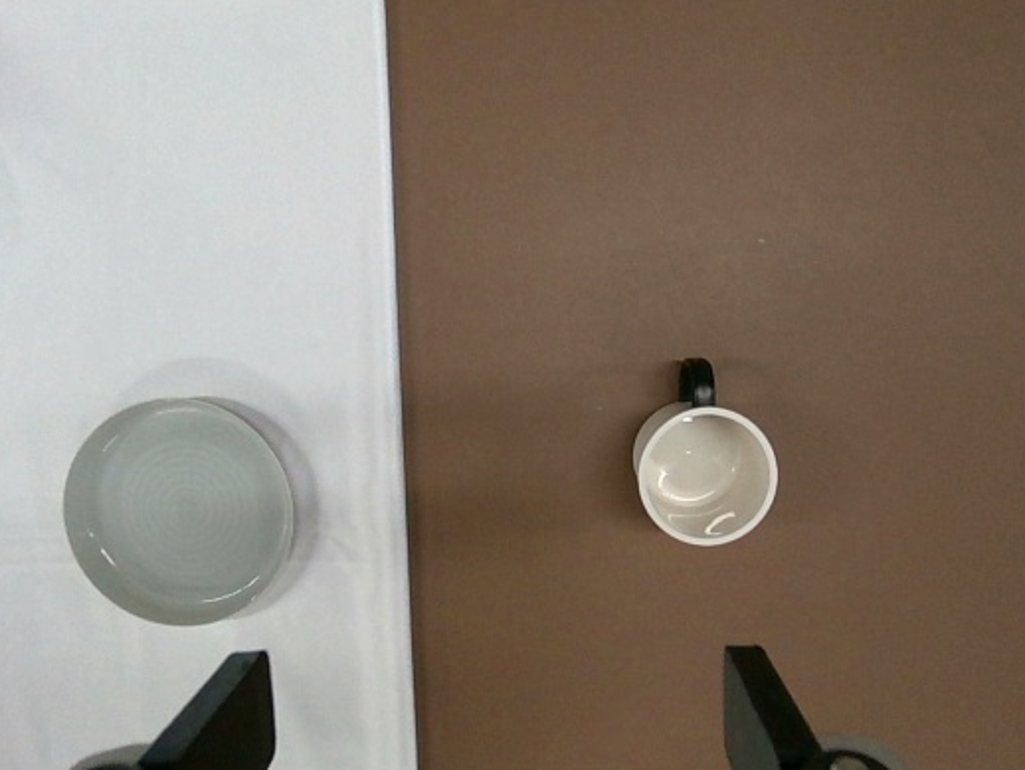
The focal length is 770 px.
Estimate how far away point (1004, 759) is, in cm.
61.3
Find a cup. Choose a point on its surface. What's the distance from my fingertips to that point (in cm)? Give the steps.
Where the fingertips would meet: at (498, 662), depth ≈ 16.4 cm
Cup: at (705, 464), depth ≈ 59.8 cm
Forward = object depth - fingertip depth = 59.8 - 16.4 = 43.4 cm
Right of the fingertips ≈ 13.3 cm
Down from the fingertips ≈ 0.3 cm
Distance = √(forward² + right² + down²) = √(43.4² + 13.3² + 0.3²) = 45.4 cm
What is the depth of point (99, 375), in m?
0.609
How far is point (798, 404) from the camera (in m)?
0.597
